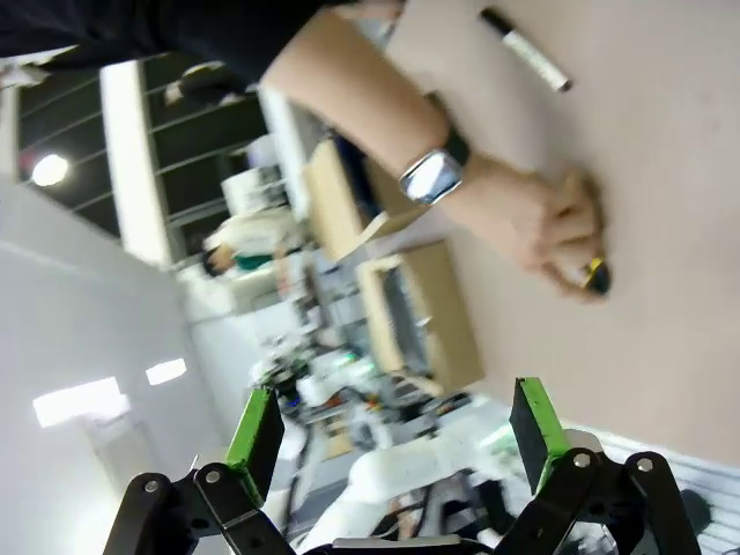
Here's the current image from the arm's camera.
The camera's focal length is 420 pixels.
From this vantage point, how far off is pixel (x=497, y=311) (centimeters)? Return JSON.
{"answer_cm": 57.4}

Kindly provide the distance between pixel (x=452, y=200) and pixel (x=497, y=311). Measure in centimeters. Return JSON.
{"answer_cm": 27.0}

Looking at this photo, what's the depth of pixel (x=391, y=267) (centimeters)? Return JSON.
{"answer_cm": 76.8}

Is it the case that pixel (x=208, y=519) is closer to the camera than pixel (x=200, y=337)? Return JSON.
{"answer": true}

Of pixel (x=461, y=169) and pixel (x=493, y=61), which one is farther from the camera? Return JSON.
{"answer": "pixel (x=493, y=61)"}

